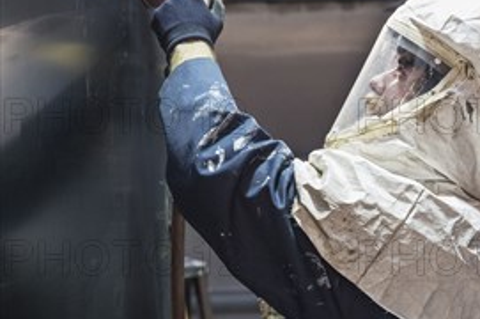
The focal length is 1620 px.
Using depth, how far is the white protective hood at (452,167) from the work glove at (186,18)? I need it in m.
0.40 m.

